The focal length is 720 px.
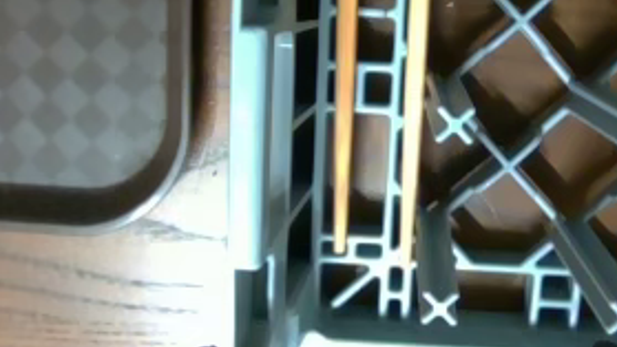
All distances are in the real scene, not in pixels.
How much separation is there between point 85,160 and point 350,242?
4.45 inches

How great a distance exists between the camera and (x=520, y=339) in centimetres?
27.8

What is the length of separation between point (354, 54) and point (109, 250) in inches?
5.33

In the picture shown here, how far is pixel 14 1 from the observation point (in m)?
0.291

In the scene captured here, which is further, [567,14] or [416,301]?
[416,301]

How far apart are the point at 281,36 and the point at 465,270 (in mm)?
140

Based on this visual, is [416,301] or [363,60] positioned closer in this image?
[363,60]

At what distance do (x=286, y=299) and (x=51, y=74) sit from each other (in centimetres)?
13.3

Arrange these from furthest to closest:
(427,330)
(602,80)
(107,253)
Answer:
(107,253) → (427,330) → (602,80)

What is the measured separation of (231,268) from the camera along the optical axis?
0.200m

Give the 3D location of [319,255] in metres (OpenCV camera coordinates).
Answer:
(0.005, 0.032, 0.284)

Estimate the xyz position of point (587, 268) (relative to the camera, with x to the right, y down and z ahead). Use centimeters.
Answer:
(8.9, 3.1, 22.3)

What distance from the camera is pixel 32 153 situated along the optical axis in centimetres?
30.5

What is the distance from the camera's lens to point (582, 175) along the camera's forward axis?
27.8cm

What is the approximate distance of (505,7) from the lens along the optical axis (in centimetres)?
25.4

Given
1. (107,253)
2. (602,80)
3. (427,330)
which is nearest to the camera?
(602,80)

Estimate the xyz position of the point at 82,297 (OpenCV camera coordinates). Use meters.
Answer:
(-0.095, 0.052, 0.321)

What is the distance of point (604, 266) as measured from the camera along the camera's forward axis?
222mm

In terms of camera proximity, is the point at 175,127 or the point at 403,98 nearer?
the point at 403,98

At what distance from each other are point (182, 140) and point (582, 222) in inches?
6.15

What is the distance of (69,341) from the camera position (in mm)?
326

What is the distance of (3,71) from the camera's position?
11.74 inches

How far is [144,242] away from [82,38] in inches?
3.40
